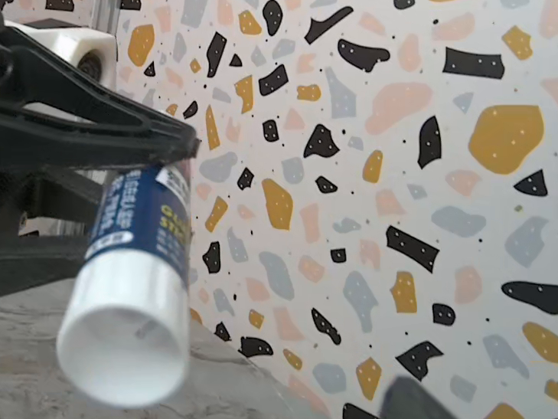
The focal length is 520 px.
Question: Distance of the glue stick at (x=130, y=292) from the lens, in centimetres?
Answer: ~9.8 cm

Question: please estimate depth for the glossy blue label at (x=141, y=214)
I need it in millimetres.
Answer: ~117 mm

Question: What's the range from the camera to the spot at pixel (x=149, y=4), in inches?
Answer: ~29.7 in

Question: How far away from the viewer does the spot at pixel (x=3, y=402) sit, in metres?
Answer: ~0.480 m

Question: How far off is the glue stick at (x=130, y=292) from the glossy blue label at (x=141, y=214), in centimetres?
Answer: ~2.4 cm

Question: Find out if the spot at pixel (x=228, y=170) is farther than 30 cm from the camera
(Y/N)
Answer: Y

